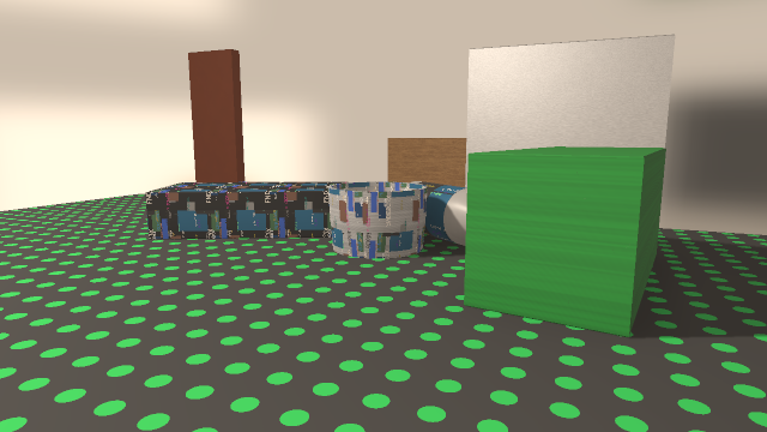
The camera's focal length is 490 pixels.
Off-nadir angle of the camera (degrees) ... 81 deg
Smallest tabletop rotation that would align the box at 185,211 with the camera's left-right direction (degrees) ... 4 deg
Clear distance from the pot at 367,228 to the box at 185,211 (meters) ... 0.013 m
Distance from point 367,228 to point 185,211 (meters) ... 0.230 m
